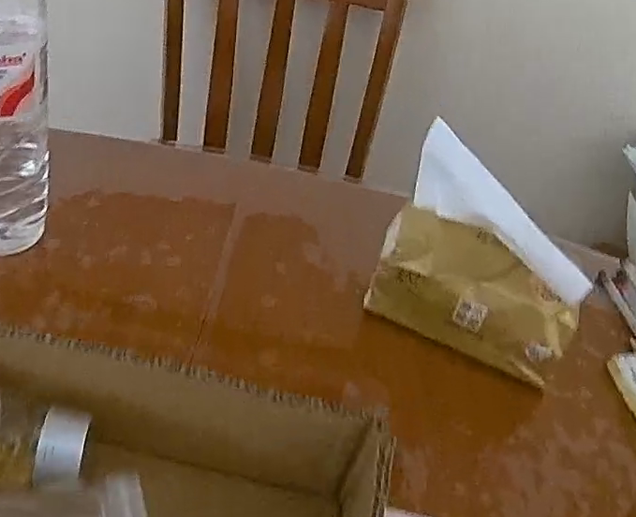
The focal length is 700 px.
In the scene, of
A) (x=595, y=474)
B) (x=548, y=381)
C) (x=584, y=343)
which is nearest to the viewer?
(x=595, y=474)

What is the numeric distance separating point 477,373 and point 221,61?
80.9cm

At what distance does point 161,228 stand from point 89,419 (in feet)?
0.711

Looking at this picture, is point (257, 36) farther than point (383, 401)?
Yes

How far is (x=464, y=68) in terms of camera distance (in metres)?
1.149

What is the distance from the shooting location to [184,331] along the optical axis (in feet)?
1.326

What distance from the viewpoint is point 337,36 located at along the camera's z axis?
1.076 m

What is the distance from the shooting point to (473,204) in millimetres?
399

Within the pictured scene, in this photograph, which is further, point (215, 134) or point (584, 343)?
point (215, 134)

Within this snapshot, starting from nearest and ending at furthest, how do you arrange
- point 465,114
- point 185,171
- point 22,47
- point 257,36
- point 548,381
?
point 22,47 → point 548,381 → point 185,171 → point 257,36 → point 465,114

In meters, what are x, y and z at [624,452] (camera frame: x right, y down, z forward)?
(0.204, 0.112, 0.409)

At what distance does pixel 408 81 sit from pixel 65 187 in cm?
80.3

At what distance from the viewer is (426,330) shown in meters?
0.437

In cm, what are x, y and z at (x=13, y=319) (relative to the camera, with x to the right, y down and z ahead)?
(-17.8, 3.3, 38.2)

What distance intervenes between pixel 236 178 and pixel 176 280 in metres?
0.134

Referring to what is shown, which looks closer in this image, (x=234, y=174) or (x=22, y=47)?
(x=22, y=47)

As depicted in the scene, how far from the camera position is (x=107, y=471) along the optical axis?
302 mm

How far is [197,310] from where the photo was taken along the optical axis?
1.378 ft

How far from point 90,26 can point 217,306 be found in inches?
35.34

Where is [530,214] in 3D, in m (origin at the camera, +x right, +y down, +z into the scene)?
(0.411, -0.094, 1.299)

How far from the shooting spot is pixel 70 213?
0.471 metres

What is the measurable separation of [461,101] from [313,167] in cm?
28.8

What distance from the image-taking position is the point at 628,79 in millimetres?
1124
